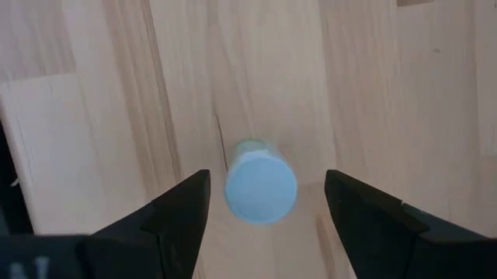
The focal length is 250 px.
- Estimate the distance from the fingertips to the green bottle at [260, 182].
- 1.9 cm
